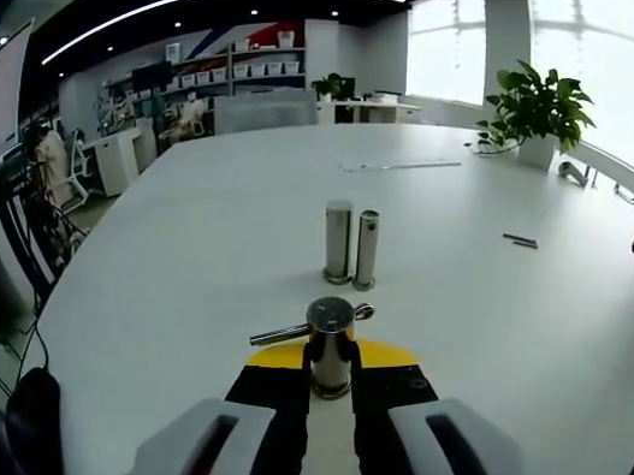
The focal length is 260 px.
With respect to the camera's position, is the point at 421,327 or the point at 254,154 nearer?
the point at 421,327

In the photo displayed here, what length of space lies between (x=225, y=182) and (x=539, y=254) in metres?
0.478

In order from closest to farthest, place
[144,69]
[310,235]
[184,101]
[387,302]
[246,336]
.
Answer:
[246,336], [387,302], [310,235], [144,69], [184,101]

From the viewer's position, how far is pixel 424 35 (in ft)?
9.098

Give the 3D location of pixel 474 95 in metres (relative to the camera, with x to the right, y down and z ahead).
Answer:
(1.940, -1.757, 2.341)

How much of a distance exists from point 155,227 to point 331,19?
5.888 meters

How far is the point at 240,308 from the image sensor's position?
180mm

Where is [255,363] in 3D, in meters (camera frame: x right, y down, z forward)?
(-0.022, 0.046, 0.082)

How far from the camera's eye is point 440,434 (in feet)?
0.146

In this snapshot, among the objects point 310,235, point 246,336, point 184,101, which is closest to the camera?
point 246,336

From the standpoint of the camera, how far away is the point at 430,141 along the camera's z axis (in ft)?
2.382

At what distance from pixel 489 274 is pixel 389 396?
0.195 metres

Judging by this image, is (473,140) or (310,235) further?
(473,140)

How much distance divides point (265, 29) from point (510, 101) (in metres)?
5.403

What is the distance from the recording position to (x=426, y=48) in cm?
284.8

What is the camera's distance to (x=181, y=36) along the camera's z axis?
3478 millimetres

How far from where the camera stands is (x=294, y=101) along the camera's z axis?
945 millimetres

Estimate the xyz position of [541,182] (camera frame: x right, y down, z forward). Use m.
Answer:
(0.580, -0.140, 0.453)

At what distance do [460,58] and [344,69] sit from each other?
2.783 meters

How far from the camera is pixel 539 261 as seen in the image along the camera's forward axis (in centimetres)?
20.5

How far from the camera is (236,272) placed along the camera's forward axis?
21.5 cm

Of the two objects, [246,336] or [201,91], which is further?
[201,91]

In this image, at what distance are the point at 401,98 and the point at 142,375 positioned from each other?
4628 millimetres
